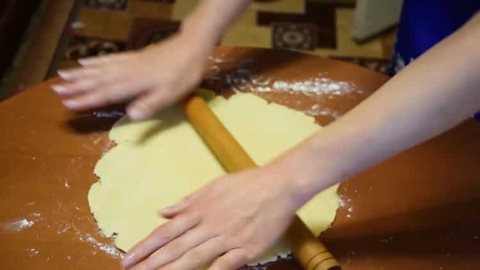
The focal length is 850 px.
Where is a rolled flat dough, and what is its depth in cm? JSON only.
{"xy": [192, 166], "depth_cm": 100.8}
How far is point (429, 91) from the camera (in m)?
0.82
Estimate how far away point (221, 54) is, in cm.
112.9
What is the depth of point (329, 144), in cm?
85.6
